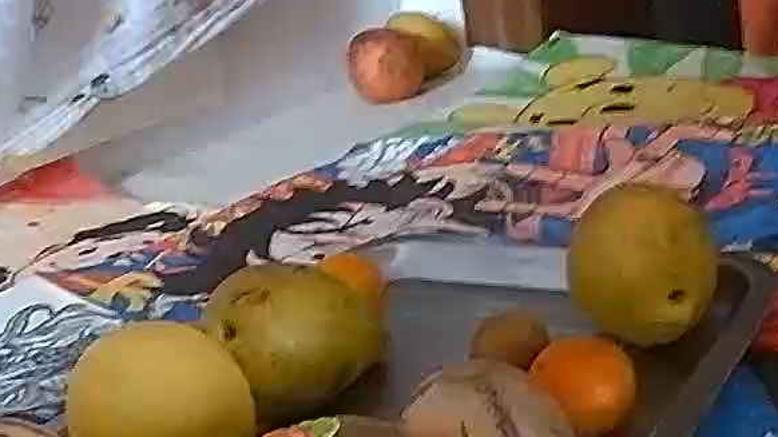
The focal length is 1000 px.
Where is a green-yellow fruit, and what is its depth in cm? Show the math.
Location: (639, 249)
Edges: (634, 345), (649, 188)
Apparent size = sqrt((649 - 634)^2 + (345 - 188)^2) = 158 px
True size ≈ 5.2 cm
Distance = focal length * true size / apparent size = 1000 * 5.2 / 158 = 32.9 cm
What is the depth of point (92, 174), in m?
0.685
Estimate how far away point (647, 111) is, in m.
0.625
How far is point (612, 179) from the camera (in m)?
0.482
